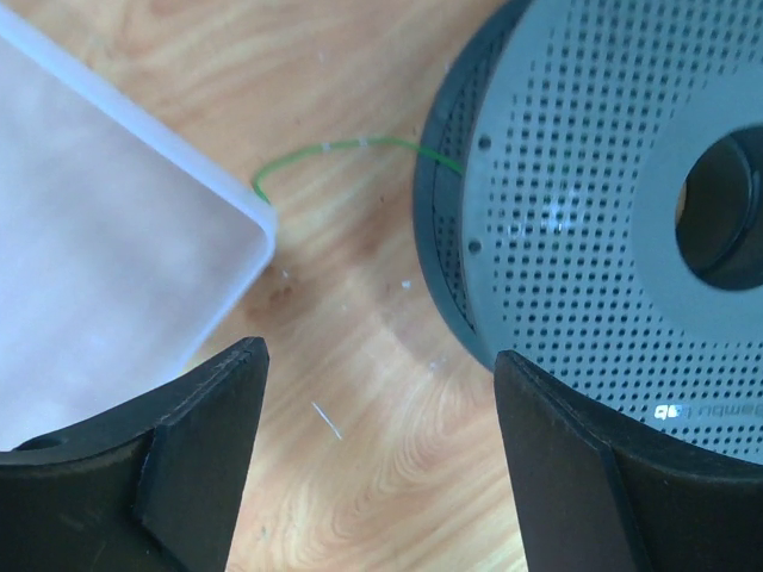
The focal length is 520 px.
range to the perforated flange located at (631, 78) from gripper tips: 10.9 centimeters
